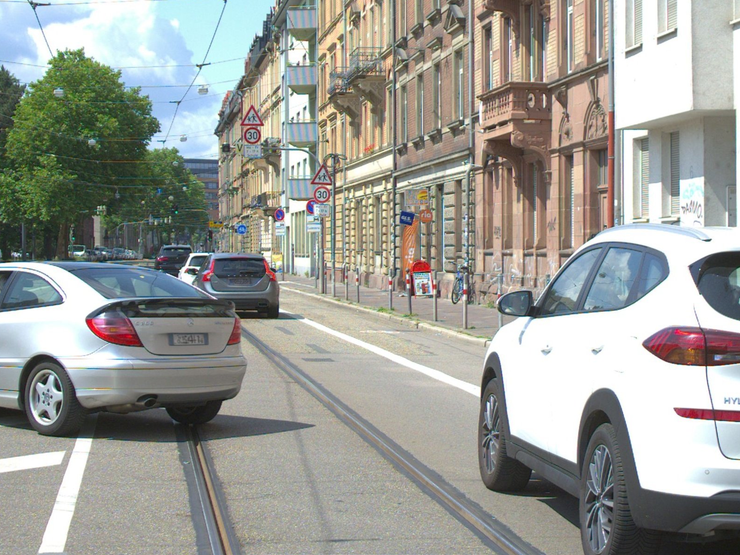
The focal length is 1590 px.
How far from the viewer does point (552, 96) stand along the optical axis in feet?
110

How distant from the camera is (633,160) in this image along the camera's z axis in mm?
28630

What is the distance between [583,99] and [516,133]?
2.69 m

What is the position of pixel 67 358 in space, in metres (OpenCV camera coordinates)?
(-2.42, 0.65, 12.71)

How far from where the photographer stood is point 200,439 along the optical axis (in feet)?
42.5

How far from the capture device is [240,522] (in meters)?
9.03

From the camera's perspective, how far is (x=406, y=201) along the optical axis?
54.5 metres

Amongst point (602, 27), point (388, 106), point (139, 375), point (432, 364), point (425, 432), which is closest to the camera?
point (139, 375)

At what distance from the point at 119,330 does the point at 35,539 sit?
13.6 feet

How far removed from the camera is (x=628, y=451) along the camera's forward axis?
22.6ft

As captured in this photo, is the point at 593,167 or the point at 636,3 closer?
the point at 636,3

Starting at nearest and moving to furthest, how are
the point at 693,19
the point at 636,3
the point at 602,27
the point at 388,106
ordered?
the point at 693,19 → the point at 636,3 → the point at 602,27 → the point at 388,106

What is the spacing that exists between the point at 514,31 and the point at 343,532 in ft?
101

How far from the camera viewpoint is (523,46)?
3826cm

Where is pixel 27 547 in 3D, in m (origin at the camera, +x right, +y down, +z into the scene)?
(-1.75, 1.37, 8.13)

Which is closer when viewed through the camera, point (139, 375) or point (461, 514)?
point (461, 514)

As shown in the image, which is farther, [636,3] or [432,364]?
[636,3]

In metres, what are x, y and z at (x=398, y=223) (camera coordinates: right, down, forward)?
(1.02, -1.89, 56.43)

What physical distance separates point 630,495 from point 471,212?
122 ft

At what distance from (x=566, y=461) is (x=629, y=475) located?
1.25 meters

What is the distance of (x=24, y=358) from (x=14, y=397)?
0.44 meters

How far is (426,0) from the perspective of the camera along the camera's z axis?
166 feet

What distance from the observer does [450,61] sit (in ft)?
153
